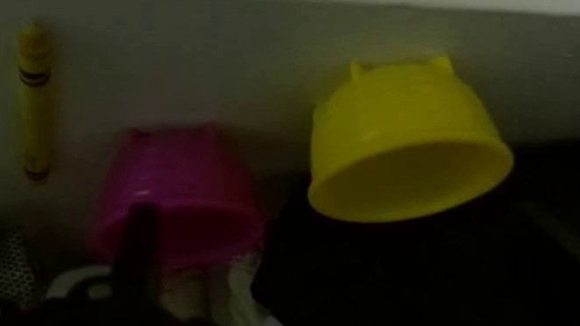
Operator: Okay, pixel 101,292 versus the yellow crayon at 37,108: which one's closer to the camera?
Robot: pixel 101,292
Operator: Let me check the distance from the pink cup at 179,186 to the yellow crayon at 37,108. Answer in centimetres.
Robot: 5.1 centimetres
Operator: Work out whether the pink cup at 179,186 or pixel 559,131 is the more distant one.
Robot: pixel 559,131
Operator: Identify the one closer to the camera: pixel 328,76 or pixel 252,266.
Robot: pixel 328,76
